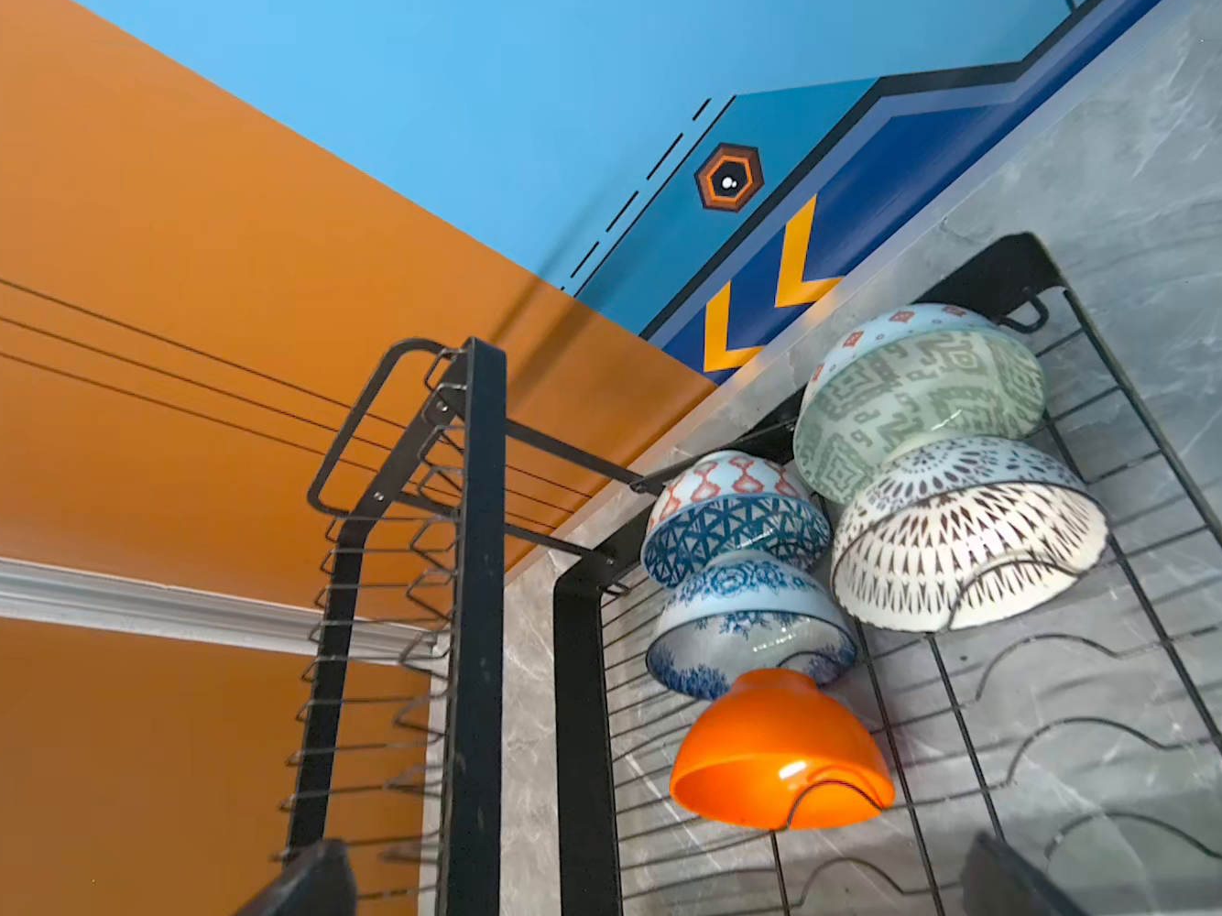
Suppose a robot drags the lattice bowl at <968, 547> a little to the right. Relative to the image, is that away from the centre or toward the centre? Away from the centre.
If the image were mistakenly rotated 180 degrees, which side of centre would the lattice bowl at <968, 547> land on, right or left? Left.
